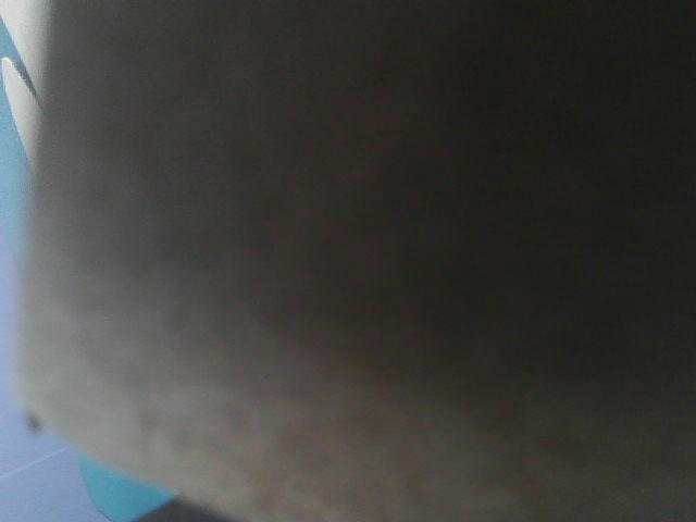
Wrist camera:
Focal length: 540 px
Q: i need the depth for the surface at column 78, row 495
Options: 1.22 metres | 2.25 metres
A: 1.22 metres
